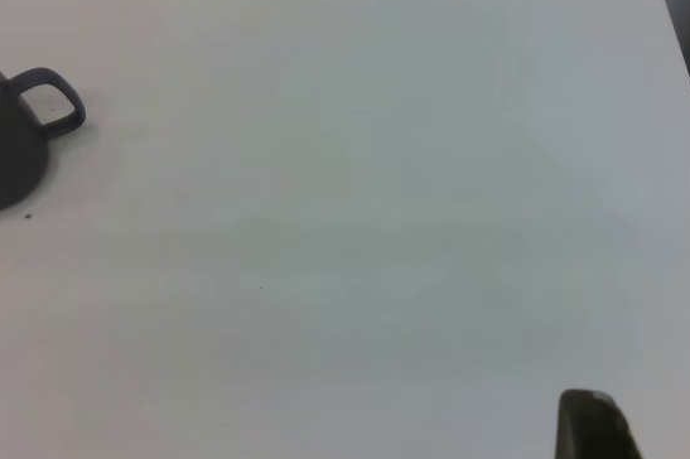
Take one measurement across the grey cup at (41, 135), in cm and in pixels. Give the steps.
Actual size: about 8.3 cm
Opposite edges: (41, 68), (41, 182)
Size in pixels = 182 - 68 = 114 px
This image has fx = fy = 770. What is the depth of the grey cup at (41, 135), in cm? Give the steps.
Distance from the camera = focal length * actual size / size in pixels = 770 * 8.3 / 114 = 56.1 cm
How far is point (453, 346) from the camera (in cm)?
50.0
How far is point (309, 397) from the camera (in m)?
0.484
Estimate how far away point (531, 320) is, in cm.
50.9
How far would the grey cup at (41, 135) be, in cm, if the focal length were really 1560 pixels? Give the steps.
Distance from the camera = focal length * actual size / size in pixels = 1560 * 8.3 / 114 = 113.6 cm
